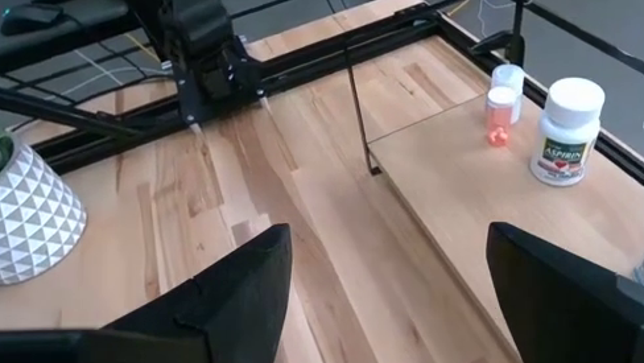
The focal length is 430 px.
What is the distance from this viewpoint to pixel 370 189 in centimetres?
49.5

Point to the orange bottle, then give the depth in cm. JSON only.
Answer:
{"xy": [500, 114], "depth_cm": 42.4}

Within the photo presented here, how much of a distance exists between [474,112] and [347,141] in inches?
6.46

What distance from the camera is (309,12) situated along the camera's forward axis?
2.61 metres

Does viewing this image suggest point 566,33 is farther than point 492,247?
Yes

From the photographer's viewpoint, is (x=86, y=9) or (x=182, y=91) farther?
(x=86, y=9)

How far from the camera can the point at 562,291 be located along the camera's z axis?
0.234 feet

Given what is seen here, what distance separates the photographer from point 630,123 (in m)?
1.58

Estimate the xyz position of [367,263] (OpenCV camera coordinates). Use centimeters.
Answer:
(4.7, 8.2, 43.0)

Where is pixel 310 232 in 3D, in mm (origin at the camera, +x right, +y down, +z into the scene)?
(-10, 56, 471)

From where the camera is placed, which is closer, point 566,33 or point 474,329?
point 474,329

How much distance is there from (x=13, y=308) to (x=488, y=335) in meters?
0.49

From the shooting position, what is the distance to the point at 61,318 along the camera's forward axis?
1.521ft

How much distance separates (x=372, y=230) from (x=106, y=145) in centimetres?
41.4

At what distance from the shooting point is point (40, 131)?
0.70m

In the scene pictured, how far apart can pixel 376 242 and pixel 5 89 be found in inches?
19.19

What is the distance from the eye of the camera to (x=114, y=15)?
85.4 centimetres

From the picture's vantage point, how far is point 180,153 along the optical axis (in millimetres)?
609
